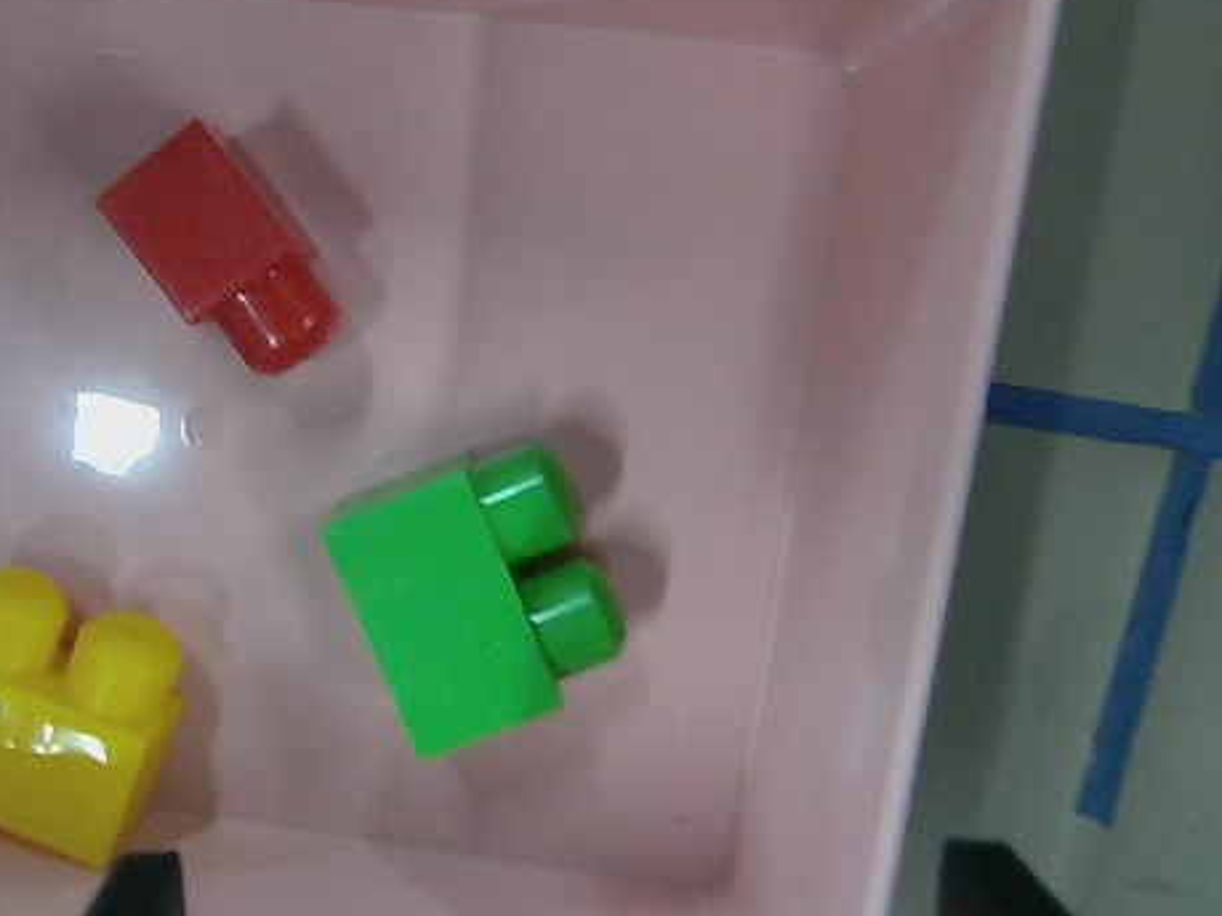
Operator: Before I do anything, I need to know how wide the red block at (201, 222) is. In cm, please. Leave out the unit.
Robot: 3.5
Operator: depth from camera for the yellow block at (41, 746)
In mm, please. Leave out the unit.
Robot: 313
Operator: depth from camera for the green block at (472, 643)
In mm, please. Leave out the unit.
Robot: 301
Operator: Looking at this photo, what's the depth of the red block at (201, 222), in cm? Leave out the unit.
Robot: 29.2
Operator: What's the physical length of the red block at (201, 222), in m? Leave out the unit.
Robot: 0.059
